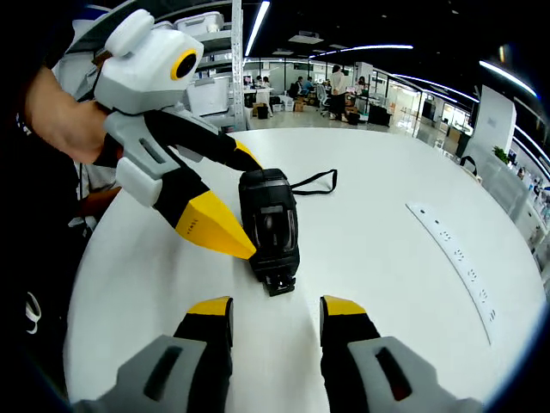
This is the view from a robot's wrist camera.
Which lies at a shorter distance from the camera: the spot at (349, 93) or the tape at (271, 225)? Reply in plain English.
In the comparison between the spot at (349, 93) and the tape at (271, 225), the closer to the camera is the tape at (271, 225).

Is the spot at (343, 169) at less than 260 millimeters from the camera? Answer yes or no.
No.

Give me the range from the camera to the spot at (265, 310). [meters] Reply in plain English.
The camera sees the spot at (265, 310) at a depth of 0.145 meters.

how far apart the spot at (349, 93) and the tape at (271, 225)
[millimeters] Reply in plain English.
A string stretched from the spot at (349, 93) to the tape at (271, 225) would measure 5108 millimeters.

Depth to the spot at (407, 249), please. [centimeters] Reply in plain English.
The distance from the camera to the spot at (407, 249) is 18.9 centimeters.

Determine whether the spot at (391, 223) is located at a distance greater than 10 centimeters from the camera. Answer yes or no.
Yes.

